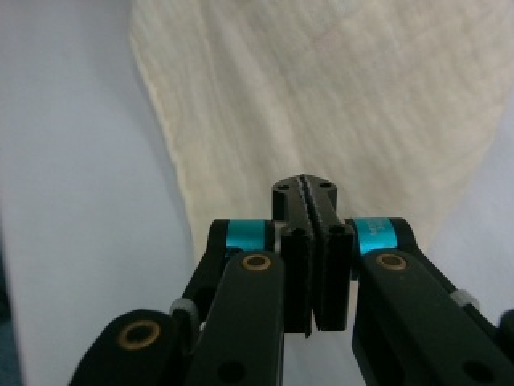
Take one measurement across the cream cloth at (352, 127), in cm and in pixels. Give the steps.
Real span ≈ 14.3 cm
Edges: (163, 127), (495, 127)
Apparent span = 495 − 163 = 332 px
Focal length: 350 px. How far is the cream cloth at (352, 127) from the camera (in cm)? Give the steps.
Depth = focal length × real span ÷ apparent span = 350 × 14.3 ÷ 332 = 15.1 cm
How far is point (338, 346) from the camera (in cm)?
11.4
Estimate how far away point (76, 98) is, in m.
0.168
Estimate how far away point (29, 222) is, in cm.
14.2
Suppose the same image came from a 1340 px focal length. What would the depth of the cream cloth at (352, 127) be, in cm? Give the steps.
Depth = focal length × real span ÷ apparent span = 1340 × 14.3 ÷ 332 = 57.7 cm
